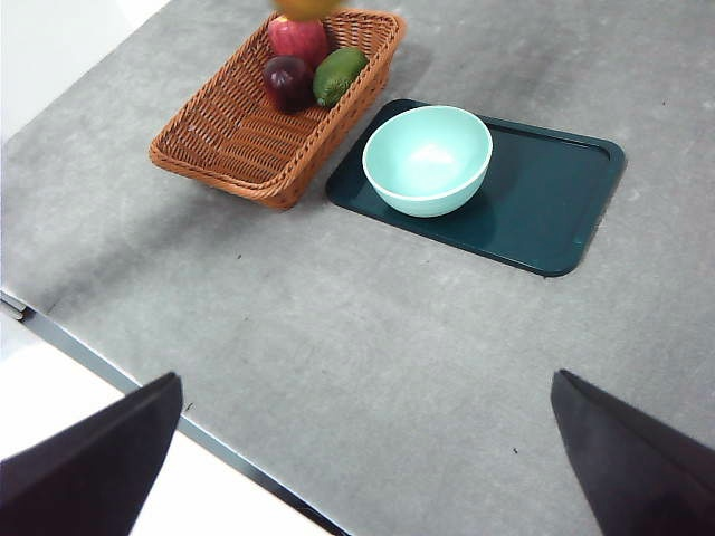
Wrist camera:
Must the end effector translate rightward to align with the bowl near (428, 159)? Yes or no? Yes.
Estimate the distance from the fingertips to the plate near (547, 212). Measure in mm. 388 mm.
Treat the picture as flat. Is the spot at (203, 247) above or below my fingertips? Above.
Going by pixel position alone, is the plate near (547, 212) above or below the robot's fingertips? Above.
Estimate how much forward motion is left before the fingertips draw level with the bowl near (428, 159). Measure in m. 0.414 m.
